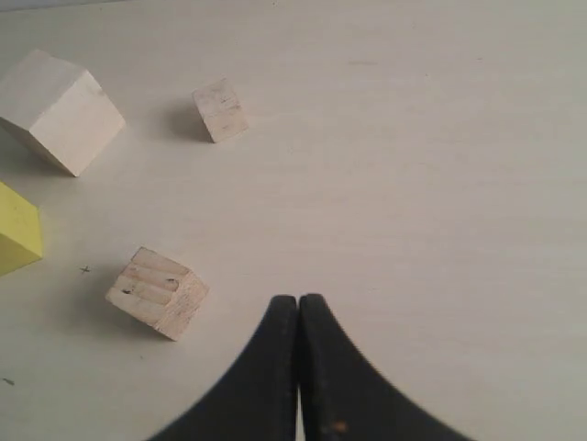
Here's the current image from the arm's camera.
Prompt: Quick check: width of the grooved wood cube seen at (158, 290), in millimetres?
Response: Probably around 69 mm.

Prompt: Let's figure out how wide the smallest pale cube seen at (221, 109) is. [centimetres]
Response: 3.9 cm wide.

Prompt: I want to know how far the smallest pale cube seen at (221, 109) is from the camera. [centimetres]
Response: Close to 44.3 cm.

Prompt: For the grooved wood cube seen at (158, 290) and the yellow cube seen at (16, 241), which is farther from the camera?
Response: That's the yellow cube.

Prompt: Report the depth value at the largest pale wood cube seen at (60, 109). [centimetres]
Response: It's 43.0 cm away.

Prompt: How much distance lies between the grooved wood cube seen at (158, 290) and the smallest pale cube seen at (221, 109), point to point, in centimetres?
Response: Straight line: 18.8 cm.

